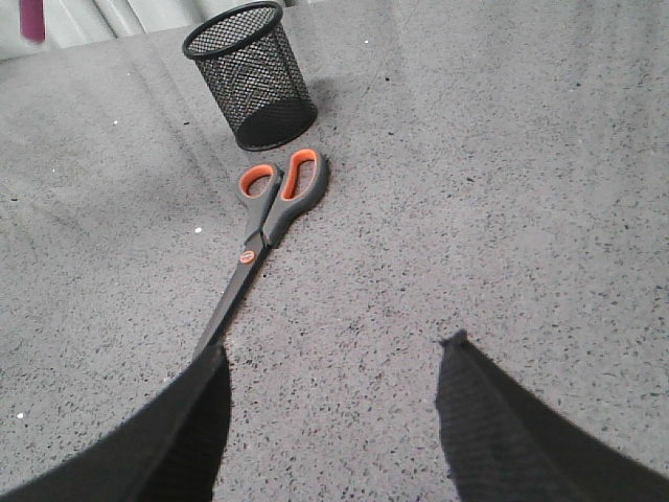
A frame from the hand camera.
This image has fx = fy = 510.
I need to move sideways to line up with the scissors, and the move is 4.4 cm to the left.
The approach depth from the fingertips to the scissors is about 26.9 cm.
